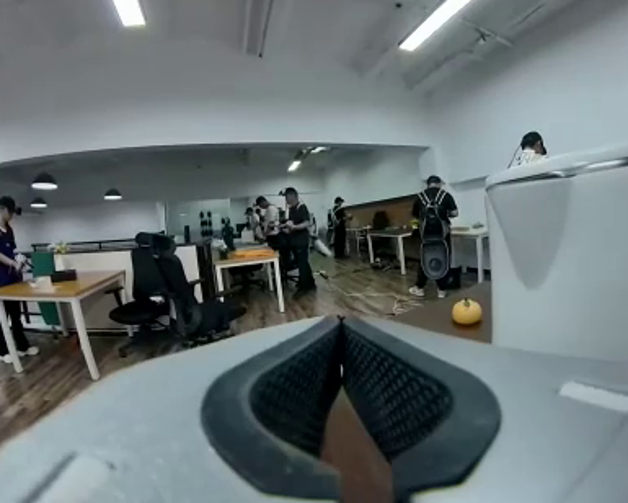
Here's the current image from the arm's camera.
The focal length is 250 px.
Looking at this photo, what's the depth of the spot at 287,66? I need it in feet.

9

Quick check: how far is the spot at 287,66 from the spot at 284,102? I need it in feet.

2

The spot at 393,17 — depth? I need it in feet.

6

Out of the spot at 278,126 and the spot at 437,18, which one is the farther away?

spot at 278,126

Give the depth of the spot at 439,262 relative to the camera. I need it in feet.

9

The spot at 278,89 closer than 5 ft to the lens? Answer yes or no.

no

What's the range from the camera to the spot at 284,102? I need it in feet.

9

